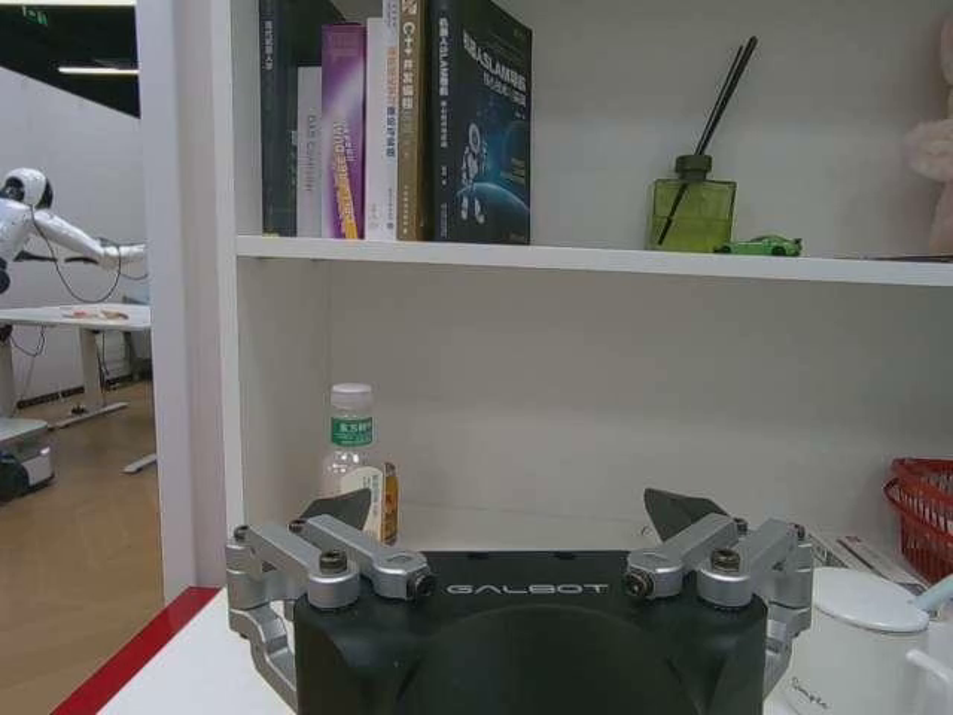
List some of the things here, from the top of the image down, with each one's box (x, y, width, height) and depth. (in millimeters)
book: [430, 0, 102, 244]; 590 mm
book: [398, 0, 31, 240]; 544 mm
book: [259, 0, 82, 235]; 557 mm
book: [365, 18, 33, 223]; 552 mm
book: [322, 24, 44, 216]; 552 mm
green reed diffuser: [648, 37, 110, 216]; 669 mm
book: [296, 67, 27, 170]; 583 mm
green toy car: [713, 235, 90, 21]; 558 mm
clear plastic bottle: [319, 383, 56, 115]; 571 mm
red plastic basket: [885, 459, 68, 123]; 639 mm
white mug: [782, 569, 171, 146]; 404 mm

